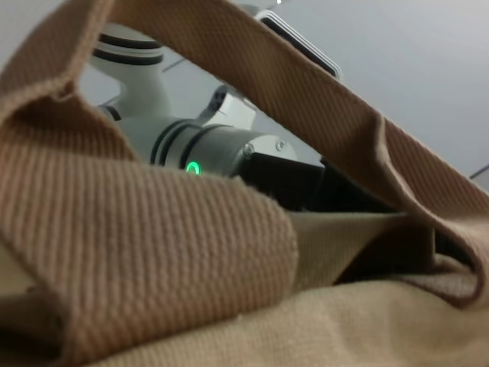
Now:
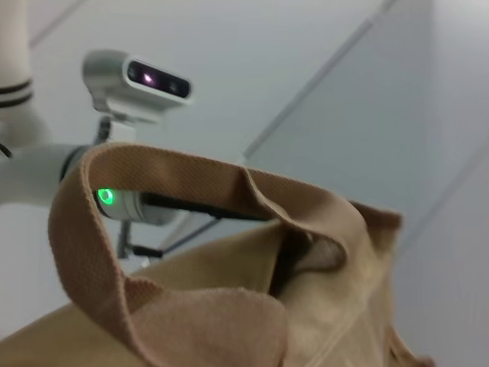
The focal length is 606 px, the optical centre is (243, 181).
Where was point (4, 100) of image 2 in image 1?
[132, 56]
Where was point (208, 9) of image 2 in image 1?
[385, 58]
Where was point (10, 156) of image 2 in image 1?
[120, 119]
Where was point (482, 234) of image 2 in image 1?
out of view
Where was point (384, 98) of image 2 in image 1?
out of view
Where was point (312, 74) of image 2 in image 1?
out of view
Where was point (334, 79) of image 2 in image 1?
out of view
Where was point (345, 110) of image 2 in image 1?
out of view
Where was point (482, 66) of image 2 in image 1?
out of view
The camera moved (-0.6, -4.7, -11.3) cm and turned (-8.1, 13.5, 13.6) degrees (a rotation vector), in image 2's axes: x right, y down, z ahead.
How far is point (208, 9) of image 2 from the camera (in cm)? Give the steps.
Same point in image 1: (385, 58)
Lens distortion: small
With the camera's turn undone = (385, 58) rotated by (8.1, -13.5, -13.6) degrees = (200, -44)
Shift in y = -44 - 9 = -53 px
Pixels from centre = -44 - 181 = -225 px
Depth = (focal length × move down - pixels from centre × move ahead) / shift = (606 × (-4.7) - (-225) × (-11.3)) / (-53) = (-2848.2 - 2542.5) / (-53) = -5390.7 / (-53) = 101.7 cm
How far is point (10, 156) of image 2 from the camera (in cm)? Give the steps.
Same point in image 1: (120, 119)
Lens distortion: small
With the camera's turn undone = (120, 119) rotated by (8.1, -13.5, -13.6) degrees = (-67, 74)
Shift in y = 74 - 156 = -82 px
Pixels from centre = 74 - 181 = -107 px
Depth = (focal length × move down - pixels from centre × move ahead) / shift = (606 × (-4.7) - (-107) × (-11.3)) / (-82) = (-2848.2 - 1209.1) / (-82) = -4057.3 / (-82) = 49.5 cm
